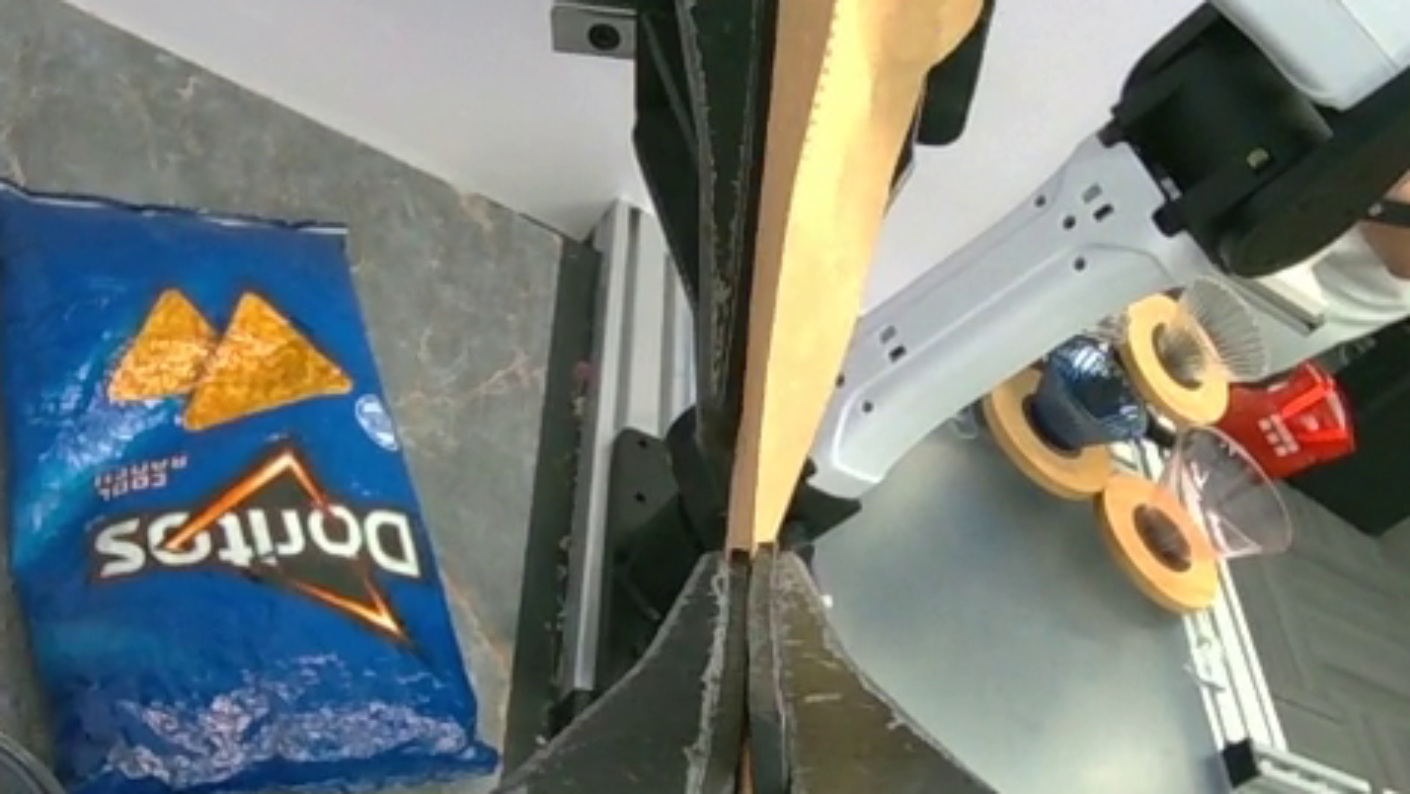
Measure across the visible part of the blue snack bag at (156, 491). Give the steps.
Actual span ≈ 16.0 cm
Endpoints: (10, 525), (394, 437)
Span in the image = √((394 − 10)² + (525 − 437)²) = 394 px
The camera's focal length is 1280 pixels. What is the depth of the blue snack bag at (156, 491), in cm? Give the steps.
Depth = focal length × actual span ÷ span in the image = 1280 × 16.0 ÷ 394 = 52.0 cm
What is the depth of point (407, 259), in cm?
73.5
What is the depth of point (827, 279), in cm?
18.4
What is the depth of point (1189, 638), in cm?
97.6
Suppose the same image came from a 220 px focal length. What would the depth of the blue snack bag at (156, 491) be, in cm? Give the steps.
Depth = focal length × actual span ÷ span in the image = 220 × 16.0 ÷ 394 = 8.9 cm
